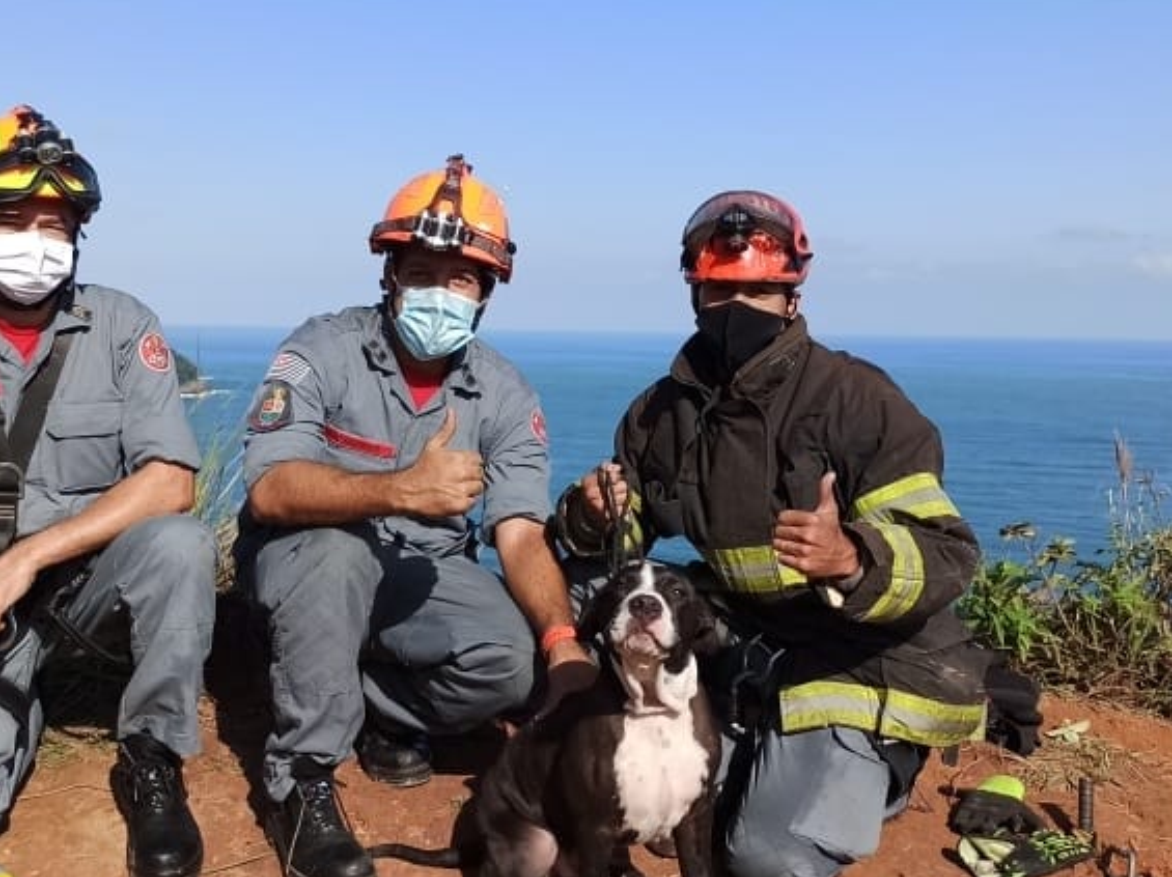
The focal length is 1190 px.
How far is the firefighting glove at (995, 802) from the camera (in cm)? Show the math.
Opposite edges: (947, 825), (1042, 818)
Real size ≈ 34.0 cm
Size in pixels = √((1042 - 947)² + (825 - 818)²) = 95 px
Distance = focal length × real size / size in pixels = 1190 × 34.0 / 95 = 425.9 cm
